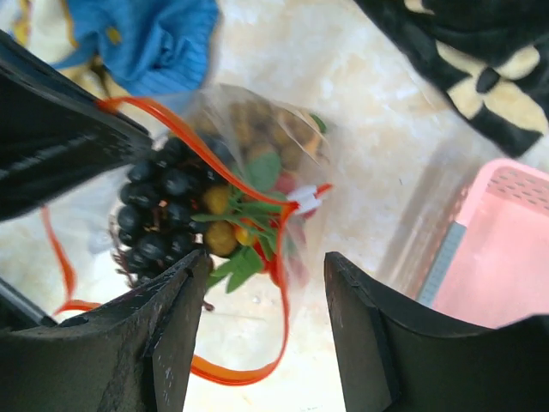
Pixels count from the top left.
[request] The pink plastic basket located at (486,279): which way does the bag located at (204,202) have to move to get there, right or left?
[reply] Right.
[request] On the screen, to get to the pink plastic basket located at (486,279), which vertical direction does the bag located at (204,202) need to take?
[reply] Down.
[request] would the gripper's fingertips end up beyond the pink plastic basket located at (486,279) after going 34 mm forward? (yes/no)
[reply] No.
